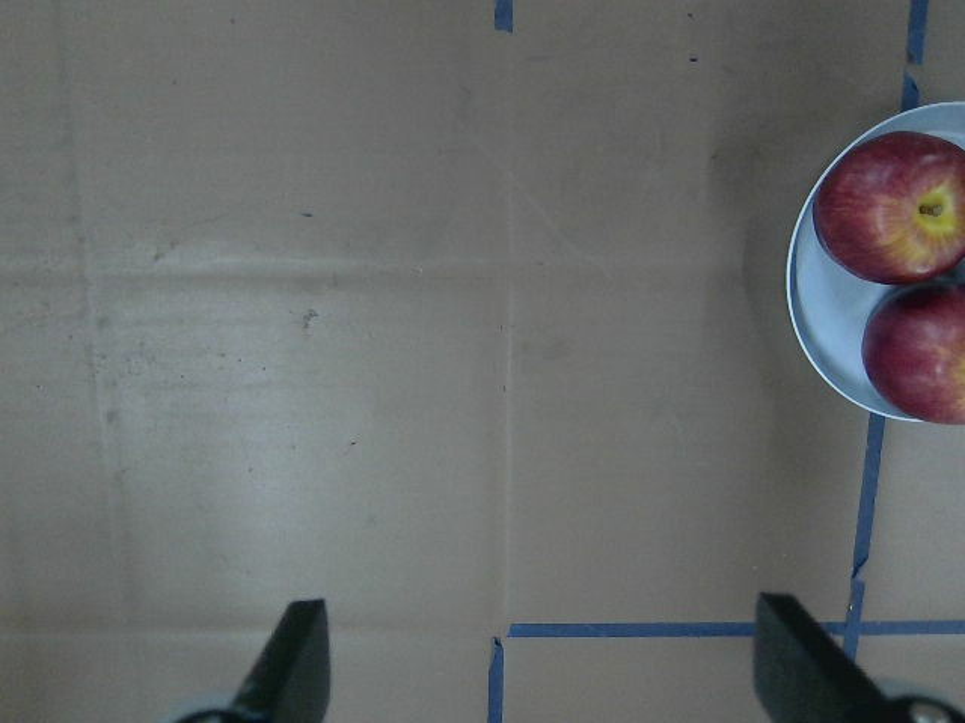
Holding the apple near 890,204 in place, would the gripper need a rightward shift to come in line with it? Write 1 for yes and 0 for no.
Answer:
1
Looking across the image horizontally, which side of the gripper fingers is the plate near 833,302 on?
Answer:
right
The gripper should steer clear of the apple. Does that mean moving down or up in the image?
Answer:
down
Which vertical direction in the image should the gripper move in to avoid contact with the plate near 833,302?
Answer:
down
